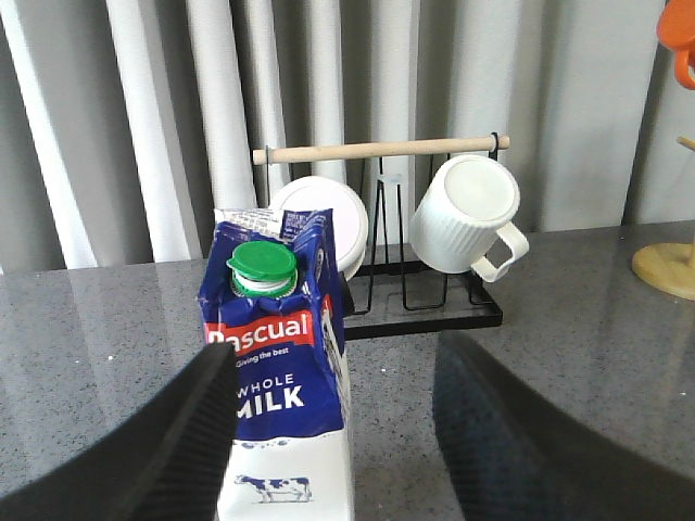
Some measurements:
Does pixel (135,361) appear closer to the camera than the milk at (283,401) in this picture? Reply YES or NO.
NO
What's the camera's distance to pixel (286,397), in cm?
25.6 cm
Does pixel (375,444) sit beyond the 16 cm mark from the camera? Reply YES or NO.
YES
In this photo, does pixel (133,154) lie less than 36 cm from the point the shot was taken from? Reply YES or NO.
NO
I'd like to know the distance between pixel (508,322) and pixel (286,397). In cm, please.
33.5 cm
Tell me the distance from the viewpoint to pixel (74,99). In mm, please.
600 mm
